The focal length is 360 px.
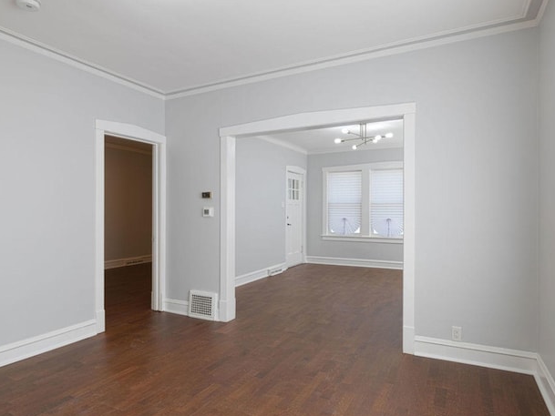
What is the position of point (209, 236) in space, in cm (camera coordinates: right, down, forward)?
(-83, 35, 442)

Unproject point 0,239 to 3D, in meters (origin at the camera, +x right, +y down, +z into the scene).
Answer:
(-2.35, 0.27, 3.09)

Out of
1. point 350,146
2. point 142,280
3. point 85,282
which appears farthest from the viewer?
point 350,146

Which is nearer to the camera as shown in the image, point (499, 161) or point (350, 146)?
point (499, 161)

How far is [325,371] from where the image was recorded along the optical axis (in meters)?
2.95

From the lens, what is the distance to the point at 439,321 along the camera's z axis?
3177 mm

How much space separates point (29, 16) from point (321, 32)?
7.66 ft

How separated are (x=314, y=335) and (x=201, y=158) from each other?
97.2 inches

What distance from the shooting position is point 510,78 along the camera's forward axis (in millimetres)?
2931

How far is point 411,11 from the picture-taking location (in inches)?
109

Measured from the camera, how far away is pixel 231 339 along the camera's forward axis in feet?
12.0

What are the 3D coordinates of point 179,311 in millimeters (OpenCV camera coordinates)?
(-1248, 1320, 4600)

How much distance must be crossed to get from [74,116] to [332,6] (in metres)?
2.72

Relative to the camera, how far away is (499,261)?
117 inches

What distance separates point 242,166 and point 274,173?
3.83ft

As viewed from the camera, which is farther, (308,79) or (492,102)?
(308,79)

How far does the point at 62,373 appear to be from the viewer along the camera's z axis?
295cm

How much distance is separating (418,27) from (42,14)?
119 inches

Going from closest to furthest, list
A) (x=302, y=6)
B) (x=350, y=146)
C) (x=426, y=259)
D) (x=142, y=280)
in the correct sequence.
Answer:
(x=302, y=6) → (x=426, y=259) → (x=142, y=280) → (x=350, y=146)

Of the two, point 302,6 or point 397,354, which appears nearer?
point 302,6

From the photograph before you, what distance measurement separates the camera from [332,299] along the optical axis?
17.2 feet

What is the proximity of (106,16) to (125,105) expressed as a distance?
4.78ft

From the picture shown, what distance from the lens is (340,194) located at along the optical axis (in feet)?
28.6
